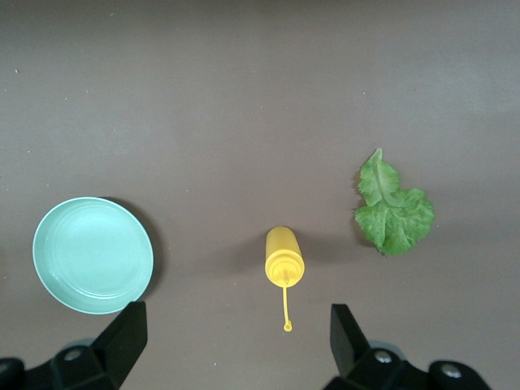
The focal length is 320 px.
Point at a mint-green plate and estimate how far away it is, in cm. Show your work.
Position in the image: (93, 253)
Edge pixels: (33, 255), (153, 255)
Size in pixels = 153 - 33 = 120 px
Physical size ≈ 19.8 cm
Distance from the camera = focal length × physical size / size in pixels = 320 × 19.8 / 120 = 52.8 cm
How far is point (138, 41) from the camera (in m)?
0.48
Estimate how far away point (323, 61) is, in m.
0.48
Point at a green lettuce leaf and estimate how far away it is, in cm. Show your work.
Position in the image: (396, 218)
Edge pixels: (361, 180), (419, 239)
Size in pixels = √((419 - 361)² + (239 - 180)²) = 83 px
Physical size ≈ 13.9 cm
Distance from the camera = focal length × physical size / size in pixels = 320 × 13.9 / 83 = 53.6 cm
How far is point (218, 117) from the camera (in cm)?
49.6
